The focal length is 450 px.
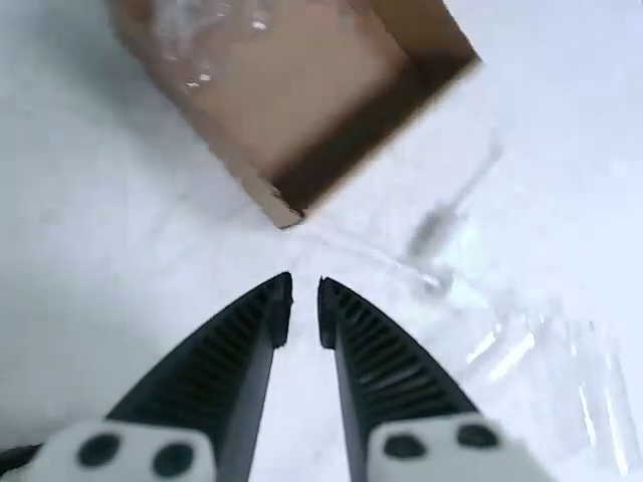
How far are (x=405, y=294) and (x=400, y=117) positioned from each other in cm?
12.3

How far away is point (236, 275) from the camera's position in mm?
276

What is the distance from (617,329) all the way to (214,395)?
37.0 cm

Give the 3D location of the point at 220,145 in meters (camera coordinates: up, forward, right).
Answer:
(0.055, 0.260, -0.063)

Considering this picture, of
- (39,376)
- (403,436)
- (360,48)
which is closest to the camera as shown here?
(403,436)

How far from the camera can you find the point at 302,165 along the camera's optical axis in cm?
29.1

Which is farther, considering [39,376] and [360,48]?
[360,48]

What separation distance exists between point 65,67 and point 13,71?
2.6 cm

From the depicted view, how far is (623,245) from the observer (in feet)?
1.216

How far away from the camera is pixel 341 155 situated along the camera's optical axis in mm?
300

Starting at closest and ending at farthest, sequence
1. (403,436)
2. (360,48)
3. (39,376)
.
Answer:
(403,436)
(39,376)
(360,48)

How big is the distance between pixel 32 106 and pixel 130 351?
0.477 feet

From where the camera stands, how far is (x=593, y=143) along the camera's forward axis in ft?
1.219

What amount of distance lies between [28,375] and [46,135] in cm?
13.0

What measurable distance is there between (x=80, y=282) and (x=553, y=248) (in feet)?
1.060

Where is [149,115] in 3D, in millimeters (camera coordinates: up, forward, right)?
(74, 269, -107)

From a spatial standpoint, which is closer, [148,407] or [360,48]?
[148,407]

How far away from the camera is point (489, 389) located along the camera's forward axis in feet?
1.046

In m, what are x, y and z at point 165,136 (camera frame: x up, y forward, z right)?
(0.063, 0.271, -0.099)

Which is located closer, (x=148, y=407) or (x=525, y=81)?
(x=148, y=407)

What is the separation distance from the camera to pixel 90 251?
25.2cm

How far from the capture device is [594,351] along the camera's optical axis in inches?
13.78

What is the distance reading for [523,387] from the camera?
1.074ft
